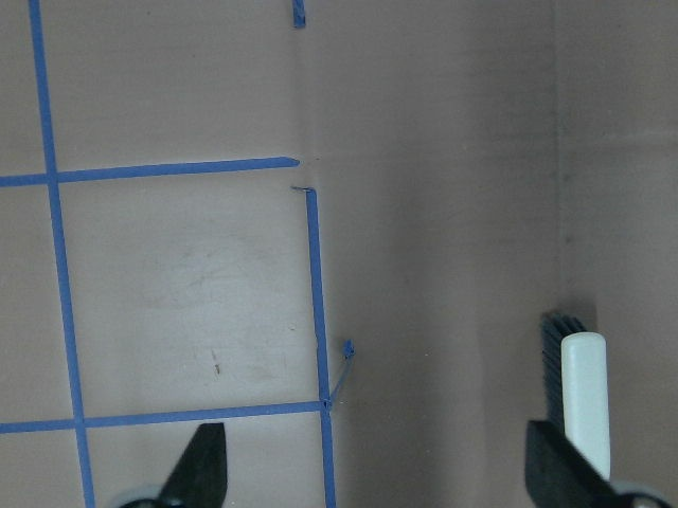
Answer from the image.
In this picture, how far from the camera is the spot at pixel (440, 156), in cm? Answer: 46.8 cm
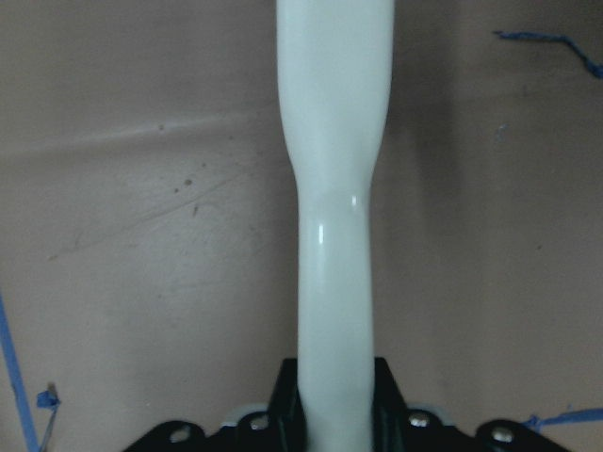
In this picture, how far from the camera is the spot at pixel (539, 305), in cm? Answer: 30.7 cm
